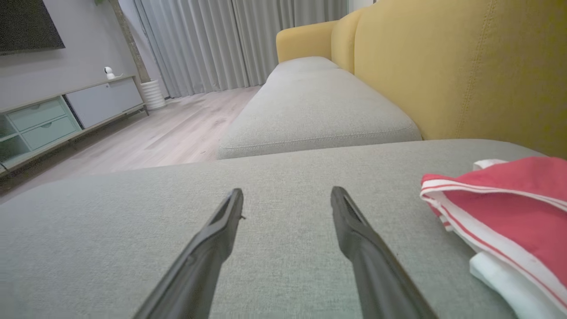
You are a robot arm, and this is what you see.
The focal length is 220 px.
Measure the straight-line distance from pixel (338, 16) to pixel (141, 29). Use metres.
2.78
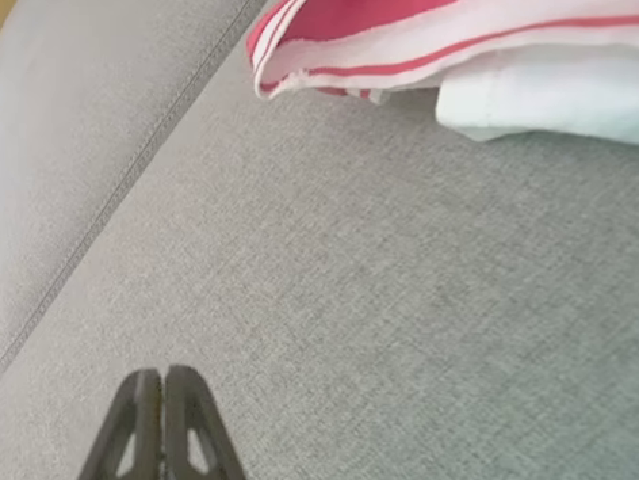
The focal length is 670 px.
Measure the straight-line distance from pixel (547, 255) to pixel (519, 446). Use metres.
0.05
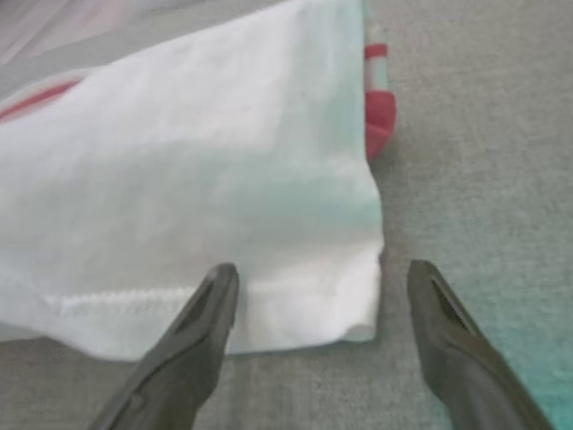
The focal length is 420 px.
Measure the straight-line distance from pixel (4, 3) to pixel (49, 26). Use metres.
0.89
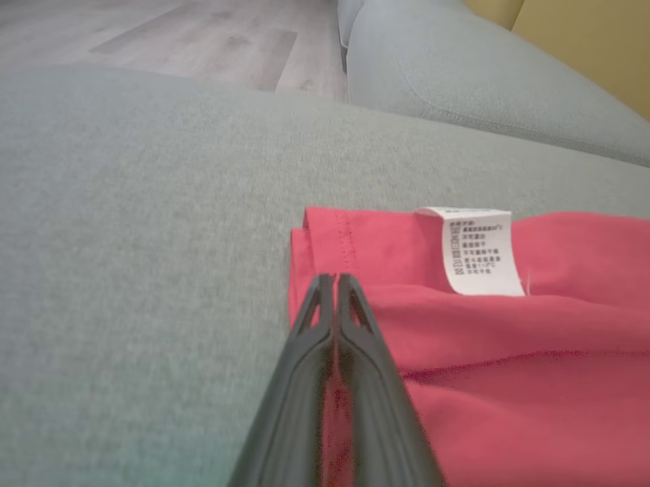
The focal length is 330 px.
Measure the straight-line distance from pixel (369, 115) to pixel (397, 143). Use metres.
0.06
